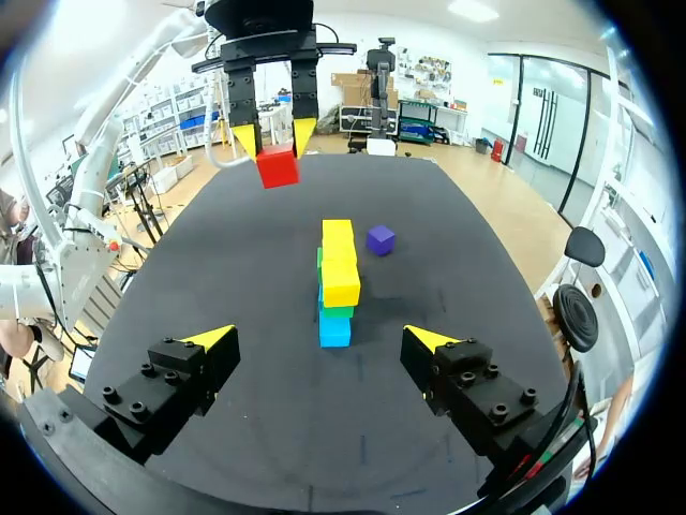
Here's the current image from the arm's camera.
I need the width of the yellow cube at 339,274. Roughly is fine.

About 3 cm

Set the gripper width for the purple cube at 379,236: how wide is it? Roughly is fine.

About 4 cm

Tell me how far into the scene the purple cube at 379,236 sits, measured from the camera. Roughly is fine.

About 32 cm

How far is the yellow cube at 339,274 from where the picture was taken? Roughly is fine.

About 19 cm

